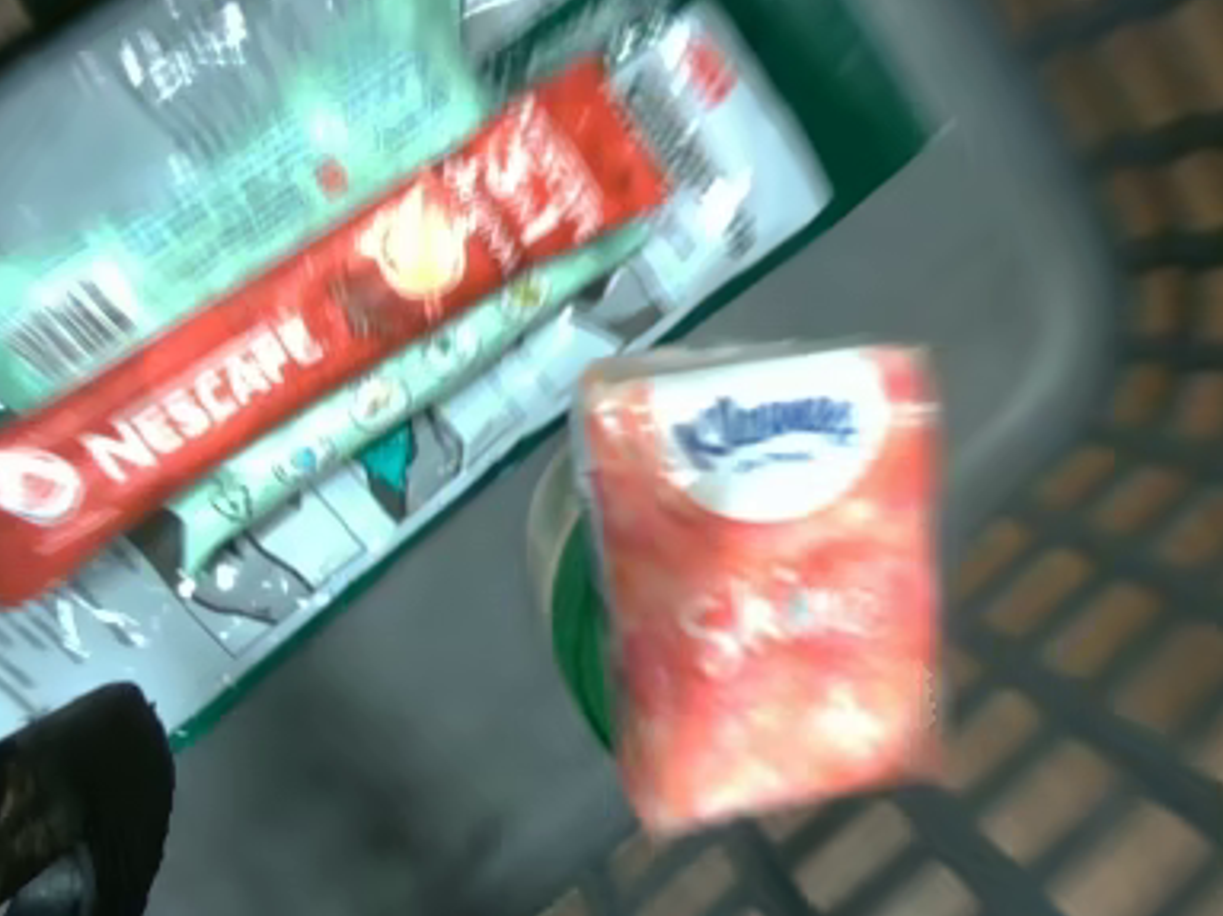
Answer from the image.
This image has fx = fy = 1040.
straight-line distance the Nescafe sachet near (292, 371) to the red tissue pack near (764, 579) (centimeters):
10
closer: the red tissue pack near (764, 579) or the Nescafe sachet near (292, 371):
red tissue pack
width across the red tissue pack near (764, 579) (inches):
2
